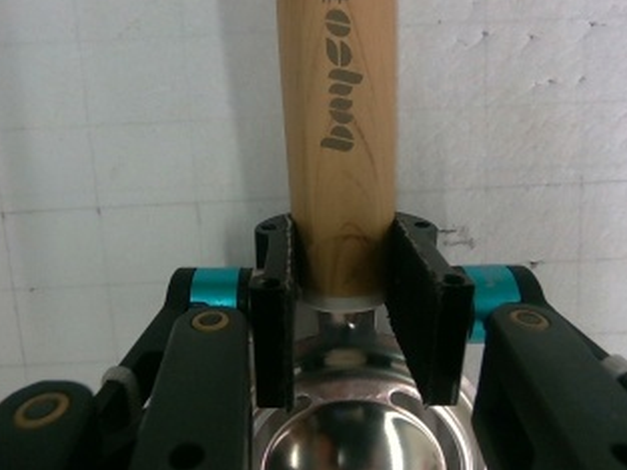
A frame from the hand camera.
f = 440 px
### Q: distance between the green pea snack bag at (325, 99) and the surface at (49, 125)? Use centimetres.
not found

### How far is the surface at (355, 349) from me, looking through this camera? Use centimetres.
9.0

### From the wooden-handled ladle at (339, 123), how far is the surface at (307, 115)? Use centimetres.
0.6

